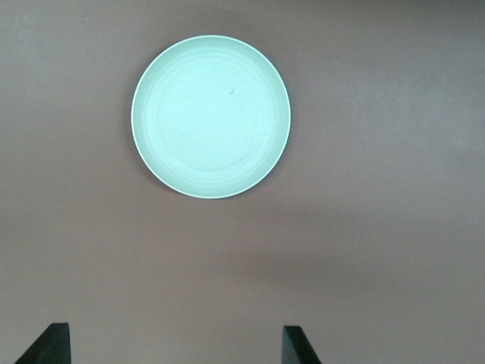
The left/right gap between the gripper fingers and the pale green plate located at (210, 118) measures 2.5cm right.
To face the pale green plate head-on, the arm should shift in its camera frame up.
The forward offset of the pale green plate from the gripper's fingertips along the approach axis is 38.4cm.
